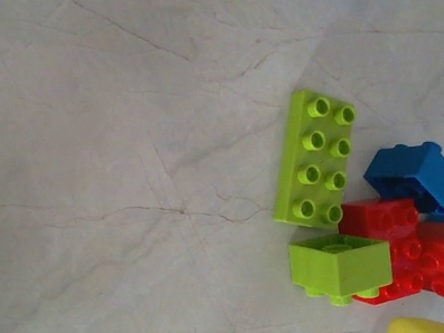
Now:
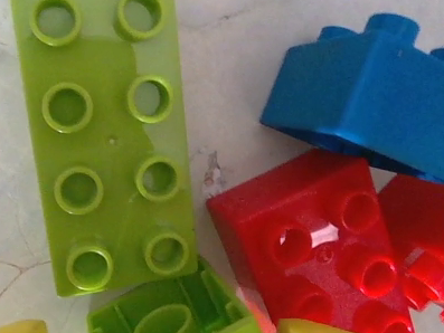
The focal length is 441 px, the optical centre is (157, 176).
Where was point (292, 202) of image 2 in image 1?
[386, 206]
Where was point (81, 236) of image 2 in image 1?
[306, 194]
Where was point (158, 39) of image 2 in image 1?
[348, 126]
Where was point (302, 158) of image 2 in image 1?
[379, 197]
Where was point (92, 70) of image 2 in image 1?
[325, 129]
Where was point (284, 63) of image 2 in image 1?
[377, 154]
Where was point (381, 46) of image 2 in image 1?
[432, 150]
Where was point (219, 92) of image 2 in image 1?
[351, 158]
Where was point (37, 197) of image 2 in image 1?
[276, 177]
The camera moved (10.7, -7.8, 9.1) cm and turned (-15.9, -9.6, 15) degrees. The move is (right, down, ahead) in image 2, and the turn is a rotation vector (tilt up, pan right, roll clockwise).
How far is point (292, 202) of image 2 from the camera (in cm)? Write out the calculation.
Same point in image 1: (386, 206)
Lens distortion: small
Without the rotation = (386, 206) rotated by (15.9, 9.6, -15) degrees = (485, -2)
Shift in y = -2 − 202 = -204 px
Pixels from centre = -2 − 176 = -178 px
Depth = (focal length × move down − pixels from centre × move ahead) / shift = (441 × (-7.8) − (-178) × 9.1) / (-204) = (-3439.8 − (-1619.8)) / (-204) = -1820 / (-204) = 8.9 cm
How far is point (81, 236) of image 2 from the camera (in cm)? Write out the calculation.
Same point in image 1: (306, 194)
Lens distortion: small
Without the rotation = (306, 194) rotated by (15.9, 9.6, -15) degrees = (385, 12)
Shift in x = 385 − 81 = 304 px
Pixels from centre = 385 − 157 = 228 px
Depth = (focal length × move right − pixels from centre × move ahead) / shift = (441 × 10.7 − 228 × 9.1) / 304 = (4718.7 − 2074.8) / 304 = 2643.9 / 304 = 8.7 cm
